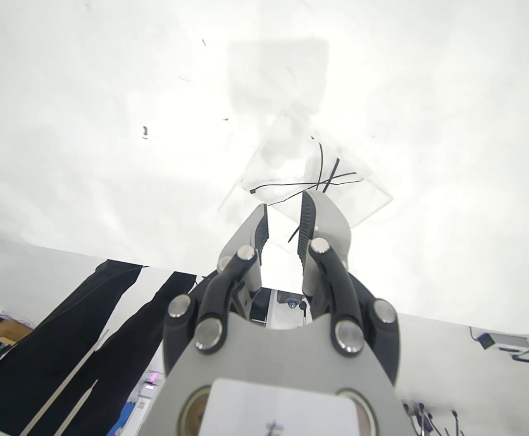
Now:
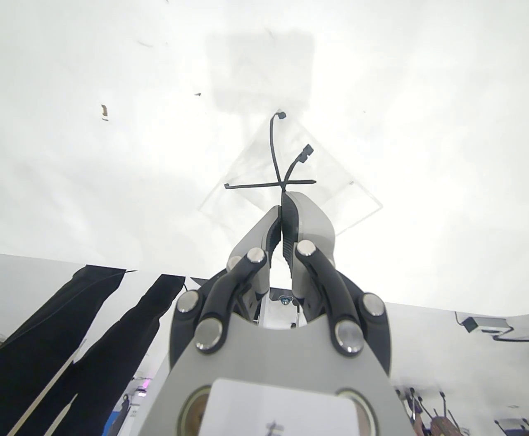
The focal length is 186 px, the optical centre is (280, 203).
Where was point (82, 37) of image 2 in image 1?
[130, 67]
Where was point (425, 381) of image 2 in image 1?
[437, 398]
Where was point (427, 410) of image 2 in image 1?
[437, 428]
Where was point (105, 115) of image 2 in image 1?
[145, 135]
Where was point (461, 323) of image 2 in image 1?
[476, 338]
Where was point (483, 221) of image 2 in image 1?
[492, 236]
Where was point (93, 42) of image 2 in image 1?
[139, 72]
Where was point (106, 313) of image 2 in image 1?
[121, 306]
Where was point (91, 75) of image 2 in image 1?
[135, 98]
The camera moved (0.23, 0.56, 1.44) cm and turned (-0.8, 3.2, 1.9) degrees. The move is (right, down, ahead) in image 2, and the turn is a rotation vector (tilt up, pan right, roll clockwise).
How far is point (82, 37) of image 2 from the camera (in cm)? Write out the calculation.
In image 1: (130, 67)
Lens distortion: small
With the camera's turn undone = (130, 67) rotated by (0.8, -3.2, -1.9) degrees = (105, 62)
Disparity in y = 62 − 37 = 25 px
Pixels from centre = 62 − 203 = -141 px
Depth = (focal length × move down − pixels from centre × move ahead) ÷ disparity = (186 × 0.56 − (-141) × 1.44) ÷ 25 = (104.16 − (-203.04)) ÷ 25 = 307.2 ÷ 25 = 12.3 cm
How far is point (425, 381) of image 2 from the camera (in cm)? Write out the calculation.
In image 1: (437, 398)
Lens distortion: small
With the camera's turn undone = (437, 398) rotated by (0.8, -3.2, -1.9) degrees = (424, 379)
Disparity in y = 379 − 381 = -2 px, too small to triangulate
Depth ≈ 231.2 cm
